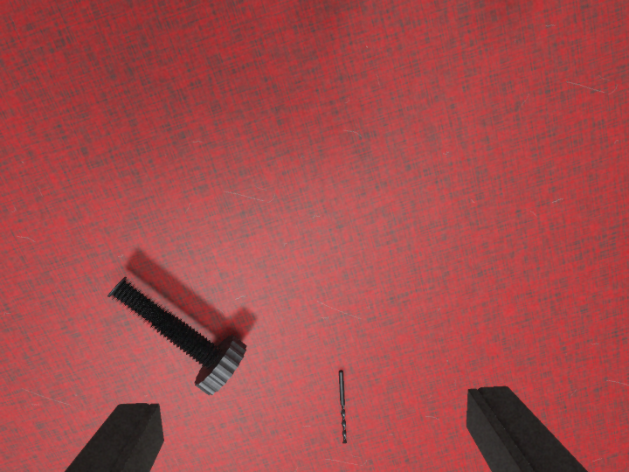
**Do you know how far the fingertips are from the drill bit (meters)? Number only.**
0.216

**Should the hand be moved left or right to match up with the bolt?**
left

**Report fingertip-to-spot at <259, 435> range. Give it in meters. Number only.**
0.239

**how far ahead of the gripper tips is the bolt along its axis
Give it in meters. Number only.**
0.154

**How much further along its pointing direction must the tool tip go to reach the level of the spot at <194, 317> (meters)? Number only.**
0.177

